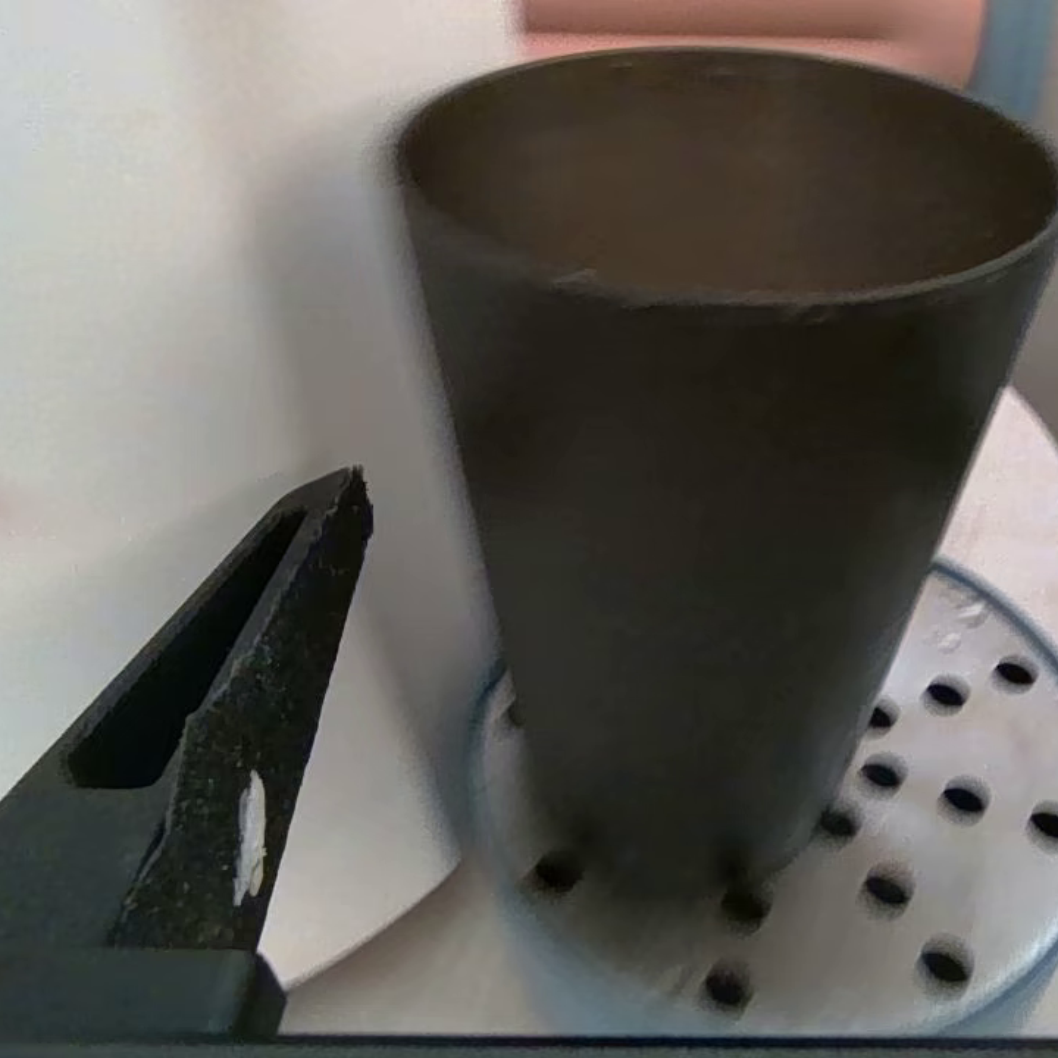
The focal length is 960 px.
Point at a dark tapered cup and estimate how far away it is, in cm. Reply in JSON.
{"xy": [739, 232], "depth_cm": 14.2}
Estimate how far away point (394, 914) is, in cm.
19.1
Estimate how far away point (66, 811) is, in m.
0.075
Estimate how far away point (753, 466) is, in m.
0.094
